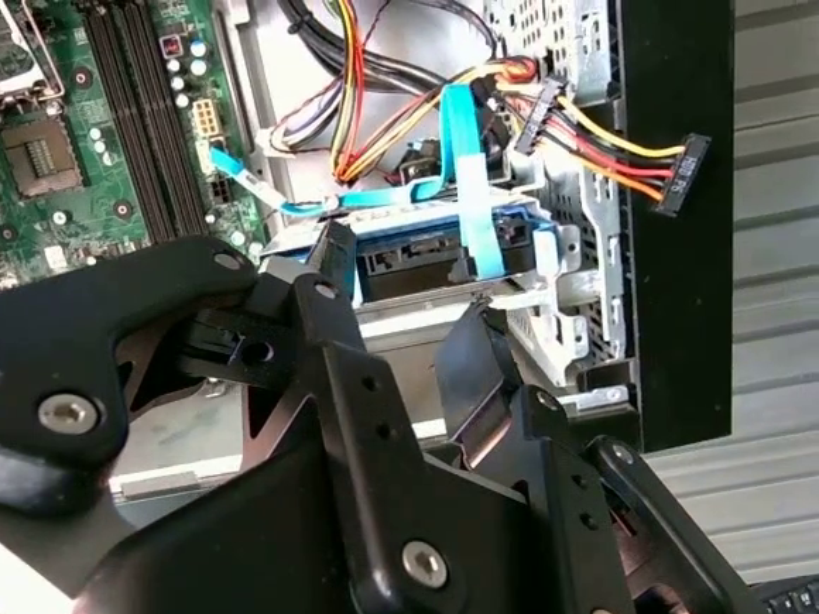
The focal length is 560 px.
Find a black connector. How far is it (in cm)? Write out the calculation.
Location: (685, 168)
Endpoints: (664, 215), (700, 136)
Size in pixels = sqrt((700 - 664)**2 + (215 - 136)**2) = 87 px
Real size ~ 2.5 cm
Depth = focal length * real size / size in pixels = 560 * 2.5 / 87 = 16.1 cm
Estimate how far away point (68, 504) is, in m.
0.063
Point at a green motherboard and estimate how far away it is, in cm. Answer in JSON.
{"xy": [26, 184], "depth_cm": 33.7}
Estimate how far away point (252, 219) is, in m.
0.348
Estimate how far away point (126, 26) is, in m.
0.309
